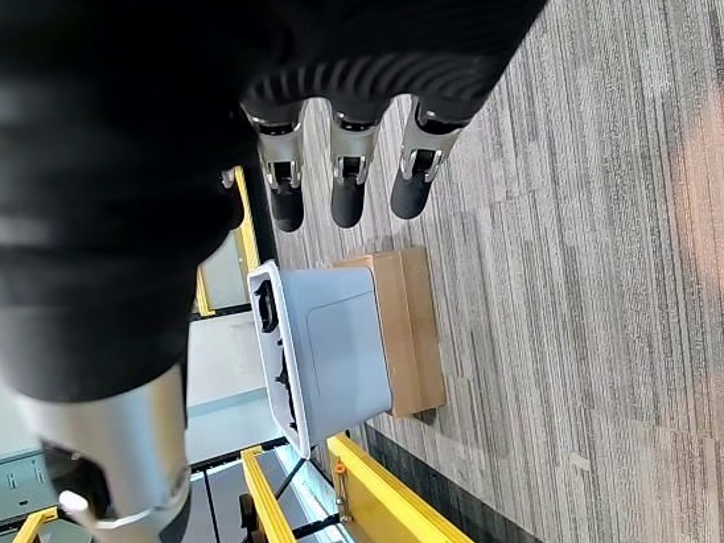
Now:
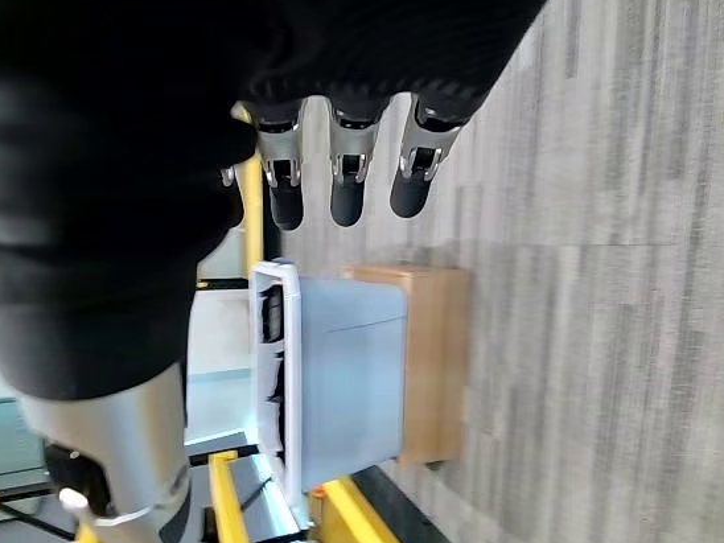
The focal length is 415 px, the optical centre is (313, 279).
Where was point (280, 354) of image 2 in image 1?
[280, 342]
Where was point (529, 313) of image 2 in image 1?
[468, 267]
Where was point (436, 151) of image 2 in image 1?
on the gripper
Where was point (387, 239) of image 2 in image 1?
[360, 237]
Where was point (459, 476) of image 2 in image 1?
[449, 422]
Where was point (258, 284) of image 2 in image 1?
[253, 287]
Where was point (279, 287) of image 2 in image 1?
[268, 281]
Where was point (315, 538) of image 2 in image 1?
[345, 514]
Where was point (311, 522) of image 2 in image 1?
[338, 499]
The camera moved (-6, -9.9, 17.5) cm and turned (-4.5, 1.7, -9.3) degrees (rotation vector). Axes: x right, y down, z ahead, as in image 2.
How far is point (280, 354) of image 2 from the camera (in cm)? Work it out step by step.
Same point in image 1: (280, 342)
Lens distortion: small
With the camera's turn undone = (280, 342) rotated by (4.5, -1.7, 9.3) degrees = (261, 302)
Parallax in y = 302 - 354 = -52 px
Pixels from centre = 302 - 279 = 23 px
Depth = (focal length * move down - pixels from centre * move ahead) / parallax = (415 * (-9.9) - 23 * 17.5) / (-52) = (-4108.5 - 402.5) / (-52) = -4511 / (-52) = 86.8 cm
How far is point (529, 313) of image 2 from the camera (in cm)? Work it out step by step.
Same point in image 1: (468, 267)
Lens distortion: small
With the camera's turn undone = (468, 267) rotated by (4.5, -1.7, 9.3) degrees = (457, 259)
Parallax in x = 457 - 529 = -72 px
Pixels from centre = 457 - 313 = 144 px
Depth = (focal length * move right - pixels from centre * move ahead) / parallax = (415 * (-6) - 144 * 17.5) / (-72) = (-2490 - 2520) / (-72) = -5010 / (-72) = 69.6 cm
